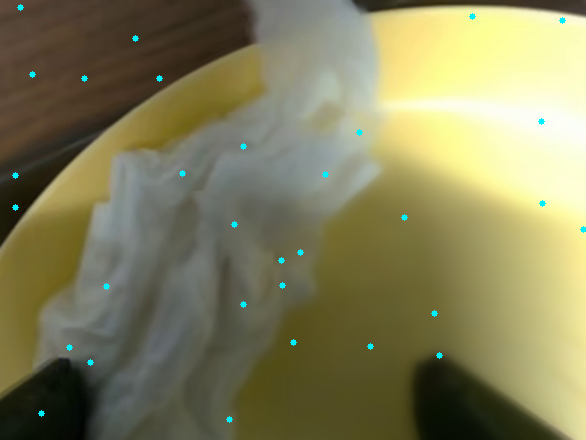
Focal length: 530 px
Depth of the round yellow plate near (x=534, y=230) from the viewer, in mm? 106
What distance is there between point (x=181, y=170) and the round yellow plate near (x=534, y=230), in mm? 68
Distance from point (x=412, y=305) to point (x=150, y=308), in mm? 51
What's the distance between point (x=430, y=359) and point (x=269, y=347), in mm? 29
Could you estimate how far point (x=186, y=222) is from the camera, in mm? 92
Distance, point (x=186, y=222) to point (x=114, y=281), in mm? 16
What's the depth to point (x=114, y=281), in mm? 89
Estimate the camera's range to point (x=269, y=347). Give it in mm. 103
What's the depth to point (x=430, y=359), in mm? 96
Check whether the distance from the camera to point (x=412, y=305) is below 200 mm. Yep.
